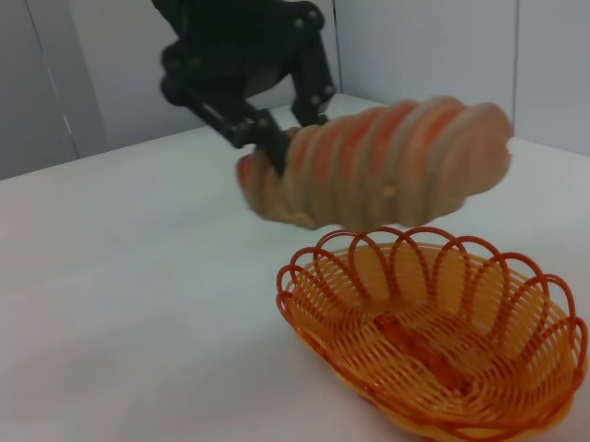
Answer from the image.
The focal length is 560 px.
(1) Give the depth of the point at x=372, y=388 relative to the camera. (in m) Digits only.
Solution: 0.264
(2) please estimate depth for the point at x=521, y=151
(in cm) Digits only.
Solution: 61.9
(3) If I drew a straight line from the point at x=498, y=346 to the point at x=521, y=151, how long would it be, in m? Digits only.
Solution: 0.359
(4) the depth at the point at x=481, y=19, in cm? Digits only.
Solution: 65.2
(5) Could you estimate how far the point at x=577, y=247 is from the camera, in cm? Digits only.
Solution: 42.4
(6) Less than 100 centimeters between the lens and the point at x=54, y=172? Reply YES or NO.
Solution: YES
